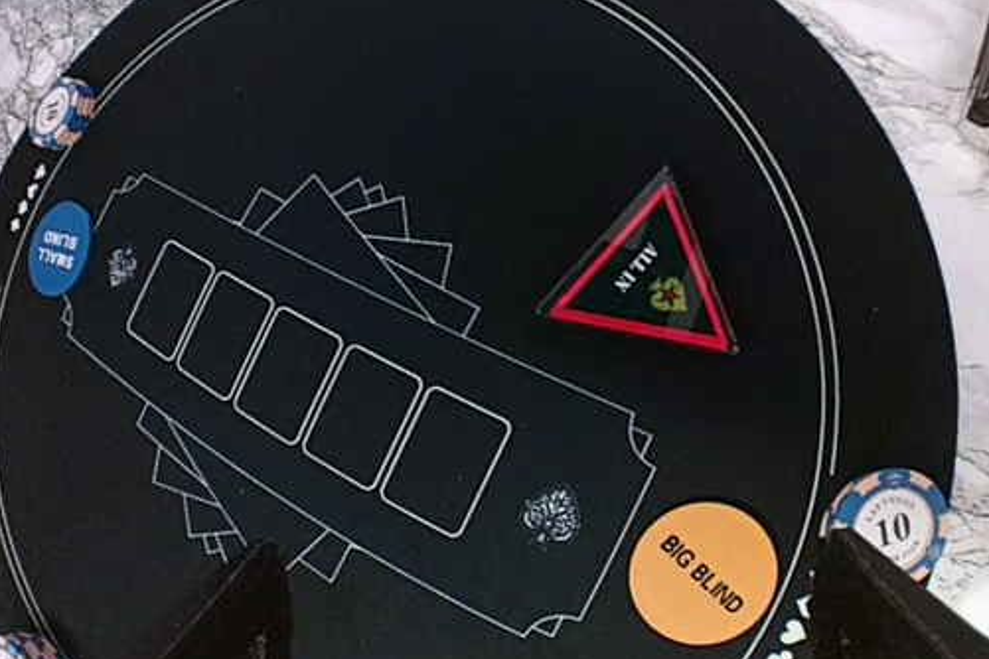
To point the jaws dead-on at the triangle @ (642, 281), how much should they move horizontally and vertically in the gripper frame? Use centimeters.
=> The sideways and vertical offset from the gripper's axis to the triangle @ (642, 281) is 3.2 cm right and 2.5 cm down.
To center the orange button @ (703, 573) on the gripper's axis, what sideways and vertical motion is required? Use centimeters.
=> To line the gripper up with the orange button @ (703, 573) in its own frame, it should move 5.0 cm right and 9.7 cm down.
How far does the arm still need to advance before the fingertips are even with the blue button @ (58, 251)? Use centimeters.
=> Along the gripper's pointing direction, the blue button @ (58, 251) lies ahead of the fingertips by 18.7 cm.
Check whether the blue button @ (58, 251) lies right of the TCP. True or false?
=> False.
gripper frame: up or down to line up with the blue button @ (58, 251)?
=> In the gripper's own frame, pointing straight at the blue button @ (58, 251) requires the gripper to move down.
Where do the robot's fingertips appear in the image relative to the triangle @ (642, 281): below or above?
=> The robot's fingertips appear below the triangle @ (642, 281) in the image.
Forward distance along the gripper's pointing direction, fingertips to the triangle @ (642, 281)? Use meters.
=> Projected onto the approach axis, the distance from the fingertips to the triangle @ (642, 281) comes to 0.138 m.
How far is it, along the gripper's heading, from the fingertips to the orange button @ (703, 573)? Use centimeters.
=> The approach-axis offset between the TCP and the orange button @ (703, 573) is 7.1 cm.
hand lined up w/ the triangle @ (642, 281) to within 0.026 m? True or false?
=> False.
